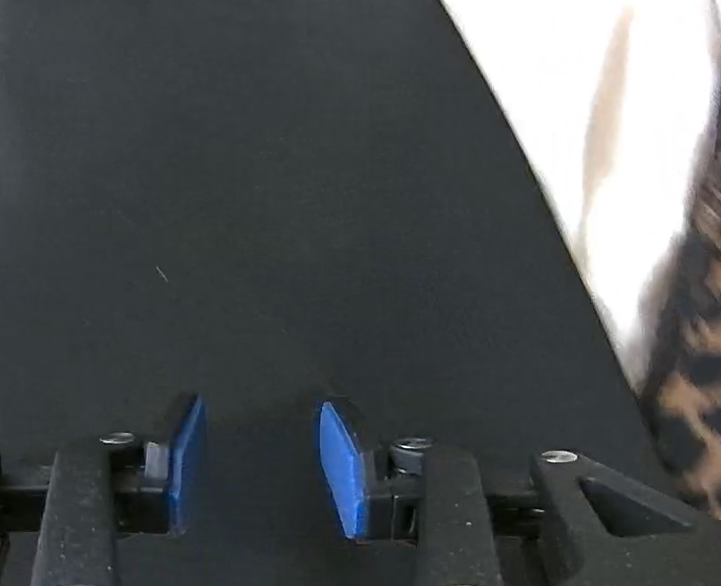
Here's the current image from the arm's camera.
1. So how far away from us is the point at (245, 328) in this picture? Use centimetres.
22.7 cm
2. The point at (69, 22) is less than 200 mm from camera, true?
no
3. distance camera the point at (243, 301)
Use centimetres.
23.3 cm
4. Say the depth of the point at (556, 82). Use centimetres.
27.2 cm
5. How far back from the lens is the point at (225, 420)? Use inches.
8.3 in
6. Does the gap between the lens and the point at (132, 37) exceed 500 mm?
no
